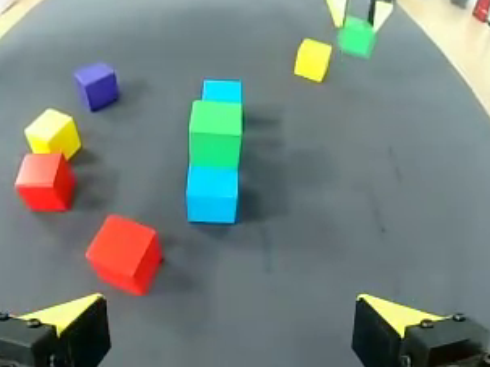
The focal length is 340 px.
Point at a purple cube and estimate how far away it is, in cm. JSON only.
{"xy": [97, 80], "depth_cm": 26.6}
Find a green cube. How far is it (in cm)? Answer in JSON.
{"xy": [217, 123], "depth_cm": 19.2}
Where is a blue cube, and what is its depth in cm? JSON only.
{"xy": [212, 188], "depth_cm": 20.1}
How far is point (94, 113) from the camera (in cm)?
28.0
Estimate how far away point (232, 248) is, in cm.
20.9
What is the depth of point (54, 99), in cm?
29.3
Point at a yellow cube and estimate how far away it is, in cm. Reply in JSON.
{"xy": [55, 131], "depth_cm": 22.0}
